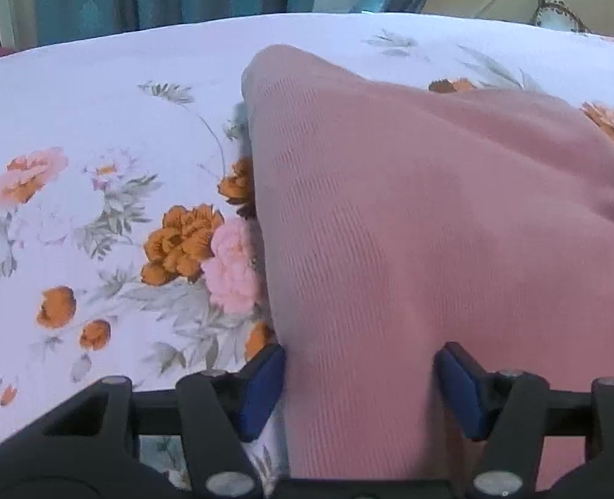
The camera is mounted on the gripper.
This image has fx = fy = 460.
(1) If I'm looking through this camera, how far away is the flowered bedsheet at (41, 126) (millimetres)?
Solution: Around 301 millimetres
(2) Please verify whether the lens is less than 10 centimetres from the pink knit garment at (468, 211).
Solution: No
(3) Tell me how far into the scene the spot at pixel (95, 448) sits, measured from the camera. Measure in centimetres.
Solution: Around 6.6 centimetres
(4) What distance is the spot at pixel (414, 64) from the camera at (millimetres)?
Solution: Around 399 millimetres
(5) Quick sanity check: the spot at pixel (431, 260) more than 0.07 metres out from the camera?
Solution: Yes
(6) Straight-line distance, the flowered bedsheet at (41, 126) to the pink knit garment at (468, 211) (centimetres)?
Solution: Around 31.0 centimetres
